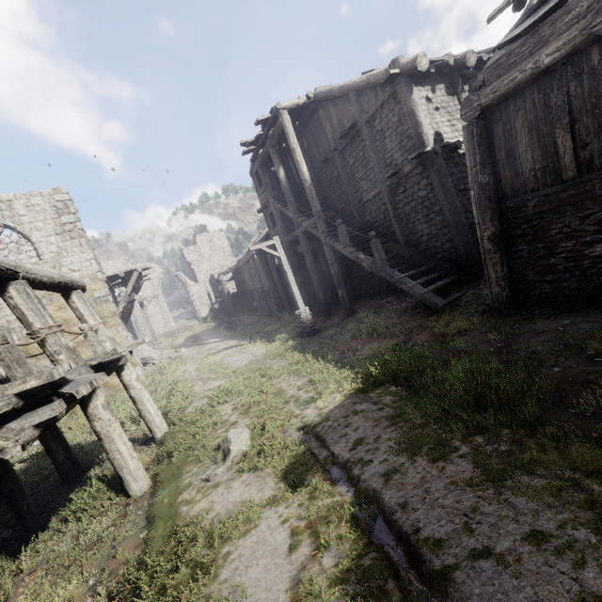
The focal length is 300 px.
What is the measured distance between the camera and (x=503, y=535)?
2.46 meters

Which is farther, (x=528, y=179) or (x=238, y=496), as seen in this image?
(x=528, y=179)

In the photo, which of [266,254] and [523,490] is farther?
[266,254]

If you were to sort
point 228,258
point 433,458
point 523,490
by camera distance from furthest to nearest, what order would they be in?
point 228,258 → point 433,458 → point 523,490

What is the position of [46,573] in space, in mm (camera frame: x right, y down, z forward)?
(-3507, 3753, 4148)

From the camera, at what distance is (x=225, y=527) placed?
366 cm

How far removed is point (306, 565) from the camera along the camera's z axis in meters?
2.86

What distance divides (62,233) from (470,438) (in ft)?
64.3

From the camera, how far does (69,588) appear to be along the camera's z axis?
3.69 meters

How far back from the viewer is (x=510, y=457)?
10.2 feet

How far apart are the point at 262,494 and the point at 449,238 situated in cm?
1047

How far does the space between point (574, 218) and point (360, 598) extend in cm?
719

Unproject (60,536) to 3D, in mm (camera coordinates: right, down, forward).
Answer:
(-4148, 4067, 5195)

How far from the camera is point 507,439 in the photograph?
339cm

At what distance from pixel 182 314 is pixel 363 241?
48.1m

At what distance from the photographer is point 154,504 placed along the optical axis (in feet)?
17.5

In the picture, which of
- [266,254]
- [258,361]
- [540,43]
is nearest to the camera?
[540,43]

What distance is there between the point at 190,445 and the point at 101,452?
14.8ft

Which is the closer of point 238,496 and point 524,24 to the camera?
point 238,496

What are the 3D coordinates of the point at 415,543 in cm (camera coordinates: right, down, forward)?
(103, 218, 271)

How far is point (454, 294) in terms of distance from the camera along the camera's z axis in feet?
33.2

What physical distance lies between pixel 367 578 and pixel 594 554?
166 centimetres

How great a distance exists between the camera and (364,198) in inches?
563
